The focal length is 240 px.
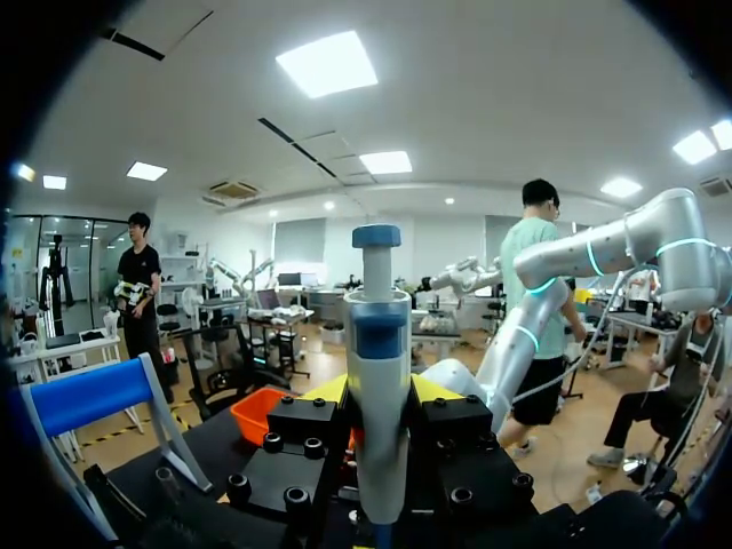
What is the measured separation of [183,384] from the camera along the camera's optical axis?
1.783 m

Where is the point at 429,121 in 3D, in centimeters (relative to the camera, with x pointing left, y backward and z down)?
(-50.4, -193.5, -160.6)

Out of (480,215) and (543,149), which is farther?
(480,215)

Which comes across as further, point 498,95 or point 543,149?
point 543,149

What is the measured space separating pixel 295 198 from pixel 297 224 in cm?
170.0

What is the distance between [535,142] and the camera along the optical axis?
1.877 m

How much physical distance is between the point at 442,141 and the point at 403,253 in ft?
9.773

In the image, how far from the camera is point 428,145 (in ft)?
7.925

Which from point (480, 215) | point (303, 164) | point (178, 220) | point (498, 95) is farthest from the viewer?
point (480, 215)

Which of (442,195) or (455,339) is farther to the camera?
(442,195)

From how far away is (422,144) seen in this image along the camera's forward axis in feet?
7.876

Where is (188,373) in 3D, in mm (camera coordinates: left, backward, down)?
(2202, -2051, 1010)

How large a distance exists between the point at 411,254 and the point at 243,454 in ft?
16.128

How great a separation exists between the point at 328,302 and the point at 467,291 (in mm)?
4134

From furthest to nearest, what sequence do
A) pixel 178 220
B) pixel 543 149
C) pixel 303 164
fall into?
pixel 178 220
pixel 303 164
pixel 543 149

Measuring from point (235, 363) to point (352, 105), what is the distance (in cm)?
222.1

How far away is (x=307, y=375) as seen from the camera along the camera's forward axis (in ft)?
8.220

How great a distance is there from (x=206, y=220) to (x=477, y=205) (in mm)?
5520

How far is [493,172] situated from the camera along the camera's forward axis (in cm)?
290.2

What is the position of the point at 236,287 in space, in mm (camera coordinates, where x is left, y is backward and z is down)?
(1663, -2516, 13)

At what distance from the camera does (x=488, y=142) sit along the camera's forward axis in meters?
2.136

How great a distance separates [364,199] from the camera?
425.2 centimetres

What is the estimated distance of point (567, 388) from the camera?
181.1 centimetres
